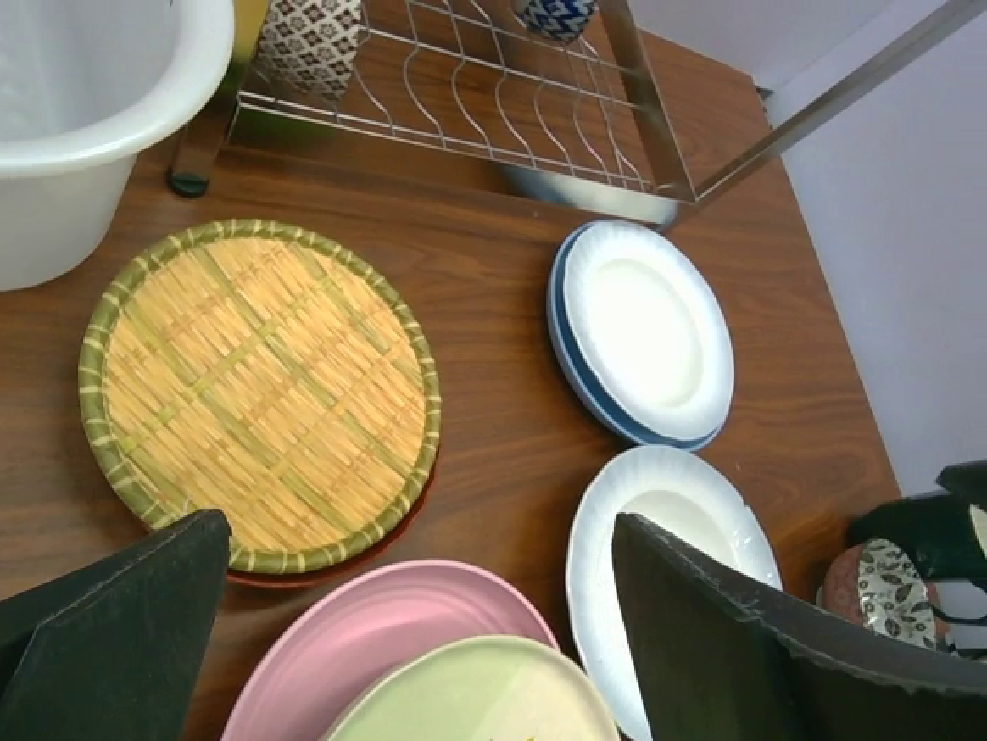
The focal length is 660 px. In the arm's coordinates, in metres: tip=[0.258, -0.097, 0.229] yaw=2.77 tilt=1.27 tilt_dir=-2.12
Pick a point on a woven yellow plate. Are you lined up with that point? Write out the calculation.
Woven yellow plate: pixel (258, 372)
Where the gripper would land if lowered straight down: (212, 605)
Gap right in the image ≈ 0.000 m
Gap up in the image ≈ 0.110 m
Image right, in the arm's axes = (cos(yaw), sin(yaw)) = (cos(2.77), sin(2.77)) = (-0.932, 0.363)
Image up, in the arm's axes = (-sin(yaw), cos(yaw)) = (-0.363, -0.932)
Move = gap right × image right + gap up × image up = 0.000 × (-0.932, 0.363) + 0.110 × (-0.363, -0.932) = (-0.040, -0.103) m
Goal = tip + move = (0.258, -0.097) + (-0.040, -0.103) = (0.218, -0.200) m
Distance to move = √((-0.040)² + (-0.103)²) = 0.110 m
Lined up (within 0.02 m)? 0.110 ≥ 0.02, so no
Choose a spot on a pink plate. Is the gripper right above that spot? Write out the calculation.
Pink plate: pixel (394, 614)
Where the gripper would land if lowered straight down: (212, 605)
Gap right in the image ≈ 0.082 m
Gap up in the image ≈ -0.004 m
Image right, in the arm's axes = (cos(yaw), sin(yaw)) = (cos(2.77), sin(2.77)) = (-0.932, 0.363)
Image up, in the arm's axes = (-sin(yaw), cos(yaw)) = (-0.363, -0.932)
Move = gap right × image right + gap up × image up = 0.082 × (-0.932, 0.363) + (-0.004) × (-0.363, -0.932) = (-0.075, 0.033) m
Goal = tip + move = (0.258, -0.097) + (-0.075, 0.033) = (0.183, -0.064) m
Distance to move = √((-0.075)² + 0.033²) = 0.082 m
Lined up (within 0.02 m)? 0.082 ≥ 0.02, so no
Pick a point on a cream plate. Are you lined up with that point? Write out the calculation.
Cream plate: pixel (641, 309)
Where the gripper would land if lowered straight down: (212, 605)
Gap right in the image ≈ 0.302 m
Gap up in the image ≈ 0.244 m
Image right, in the arm's axes = (cos(yaw), sin(yaw)) = (cos(2.77), sin(2.77)) = (-0.932, 0.363)
Image up, in the arm's axes = (-sin(yaw), cos(yaw)) = (-0.363, -0.932)
Move = gap right × image right + gap up × image up = 0.302 × (-0.932, 0.363) + 0.244 × (-0.363, -0.932) = (-0.370, -0.118) m
Goal = tip + move = (0.258, -0.097) + (-0.370, -0.118) = (-0.112, -0.215) m
Distance to move = √((-0.370)² + (-0.118)²) = 0.388 m
Lined up (within 0.02 m)? 0.388 ≥ 0.02, so no
